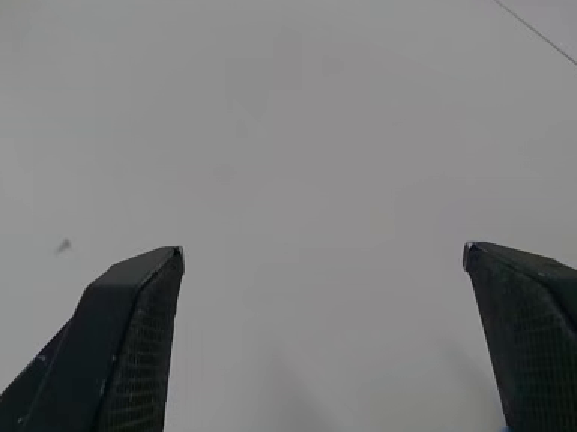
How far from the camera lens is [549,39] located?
0.269m

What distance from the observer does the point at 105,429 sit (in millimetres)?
60

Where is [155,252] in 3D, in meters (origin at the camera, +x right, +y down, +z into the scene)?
(-0.021, 0.006, 0.095)

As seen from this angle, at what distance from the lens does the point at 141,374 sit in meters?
0.072

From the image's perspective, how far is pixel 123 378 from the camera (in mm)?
66

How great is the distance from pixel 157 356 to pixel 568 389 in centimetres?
5.1

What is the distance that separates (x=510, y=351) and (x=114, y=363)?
56 mm

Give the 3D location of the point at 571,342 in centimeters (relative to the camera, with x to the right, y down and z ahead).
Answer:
(3.3, 1.5, 7.0)

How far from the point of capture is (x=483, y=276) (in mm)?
99

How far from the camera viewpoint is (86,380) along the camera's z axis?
0.062 metres

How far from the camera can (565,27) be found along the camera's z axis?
273 millimetres

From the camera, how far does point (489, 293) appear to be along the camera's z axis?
9.6 centimetres

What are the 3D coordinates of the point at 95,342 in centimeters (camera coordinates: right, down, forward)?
(-2.2, 1.4, 6.6)

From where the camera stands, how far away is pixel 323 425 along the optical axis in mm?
158
